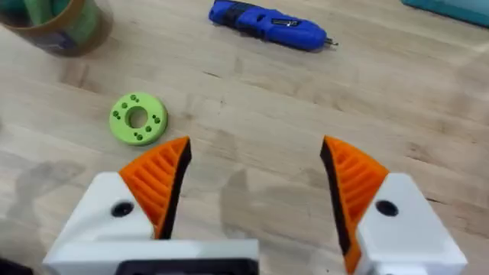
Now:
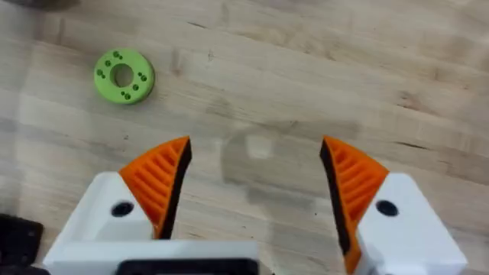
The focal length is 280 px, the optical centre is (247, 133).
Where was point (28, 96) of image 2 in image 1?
[43, 134]
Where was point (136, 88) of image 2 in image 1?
[149, 129]
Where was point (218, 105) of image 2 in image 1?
[228, 149]
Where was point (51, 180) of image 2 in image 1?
[50, 220]
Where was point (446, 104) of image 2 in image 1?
[456, 157]
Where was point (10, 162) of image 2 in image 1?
[11, 199]
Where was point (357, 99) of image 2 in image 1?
[365, 149]
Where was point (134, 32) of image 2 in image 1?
[152, 79]
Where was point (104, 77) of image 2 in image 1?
[119, 118]
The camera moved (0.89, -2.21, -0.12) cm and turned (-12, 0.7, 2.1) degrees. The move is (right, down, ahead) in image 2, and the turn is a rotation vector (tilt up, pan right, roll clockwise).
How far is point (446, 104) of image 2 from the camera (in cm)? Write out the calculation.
In image 1: (456, 157)
Lens distortion: small
Without the rotation = (456, 157) rotated by (12, -0.7, -2.1) degrees = (452, 91)
Shift in y = 91 − 104 = -13 px
Pixels from centre = 91 − 133 = -42 px
Depth = (focal length × move down − pixels from centre × move ahead) / shift = (280 × (-2.21) − (-42) × (-0.12)) / (-13) = (-618.8 − 5.04) / (-13) = -623.84 / (-13) = 48.0 cm
